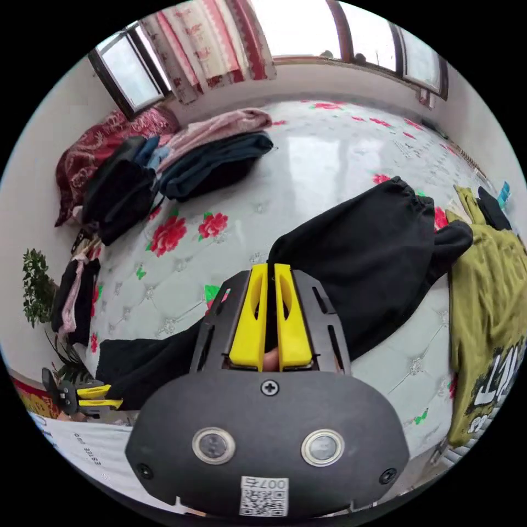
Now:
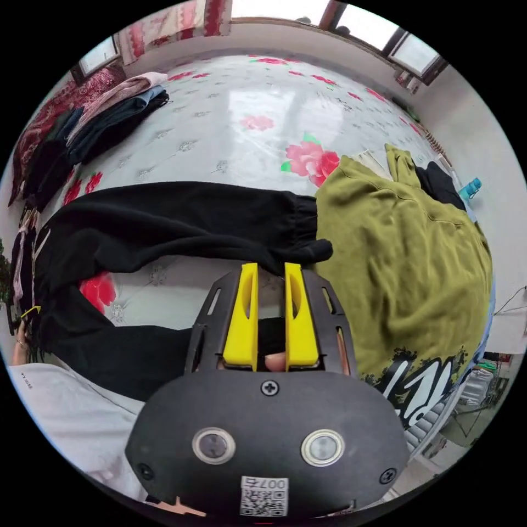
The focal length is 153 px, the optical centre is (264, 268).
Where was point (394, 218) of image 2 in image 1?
[484, 258]
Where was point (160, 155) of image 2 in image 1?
[318, 207]
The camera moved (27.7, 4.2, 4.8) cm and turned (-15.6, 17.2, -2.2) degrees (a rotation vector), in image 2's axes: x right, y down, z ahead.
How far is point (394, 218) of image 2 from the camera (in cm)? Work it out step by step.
Same point in image 1: (484, 258)
Lens distortion: too large to triangulate
Estimated depth ≈ 23.9 cm
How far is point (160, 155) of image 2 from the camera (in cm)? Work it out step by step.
Same point in image 1: (318, 207)
Lens distortion: too large to triangulate
Estimated depth ≈ 24.9 cm
